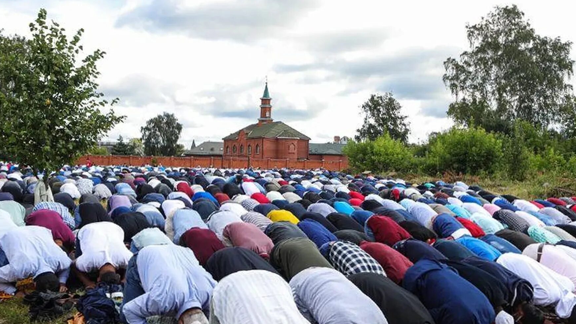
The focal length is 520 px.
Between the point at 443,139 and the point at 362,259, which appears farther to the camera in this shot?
the point at 443,139

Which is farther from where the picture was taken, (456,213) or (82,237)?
(456,213)

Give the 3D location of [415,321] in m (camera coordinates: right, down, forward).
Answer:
(1.11, 1.39, 4.49)

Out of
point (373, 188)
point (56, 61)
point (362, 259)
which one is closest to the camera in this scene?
point (362, 259)

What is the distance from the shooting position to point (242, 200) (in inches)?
447

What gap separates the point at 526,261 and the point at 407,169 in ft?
89.2

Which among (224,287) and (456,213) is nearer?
(224,287)

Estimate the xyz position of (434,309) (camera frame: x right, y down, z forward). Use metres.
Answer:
(1.41, 1.42, 4.95)

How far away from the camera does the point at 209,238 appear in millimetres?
6505

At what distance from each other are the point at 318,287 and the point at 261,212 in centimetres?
565

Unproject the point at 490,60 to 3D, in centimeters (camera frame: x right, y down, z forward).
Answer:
(1338, -667, 3391)

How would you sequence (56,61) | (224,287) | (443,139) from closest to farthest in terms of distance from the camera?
1. (224,287)
2. (56,61)
3. (443,139)

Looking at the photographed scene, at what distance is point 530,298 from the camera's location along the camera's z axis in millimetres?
5751

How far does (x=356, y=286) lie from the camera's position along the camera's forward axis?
4.80 m

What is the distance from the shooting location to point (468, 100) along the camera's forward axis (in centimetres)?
3495

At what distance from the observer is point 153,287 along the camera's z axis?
459 cm

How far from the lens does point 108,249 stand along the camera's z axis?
21.3 ft

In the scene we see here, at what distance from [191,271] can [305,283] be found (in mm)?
1126

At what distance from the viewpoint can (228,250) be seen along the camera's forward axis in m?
5.47

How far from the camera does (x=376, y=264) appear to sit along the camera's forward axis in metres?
5.71

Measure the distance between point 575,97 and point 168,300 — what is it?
3565 centimetres

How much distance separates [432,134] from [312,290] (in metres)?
39.0

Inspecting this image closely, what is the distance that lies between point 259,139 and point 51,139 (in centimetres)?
4823
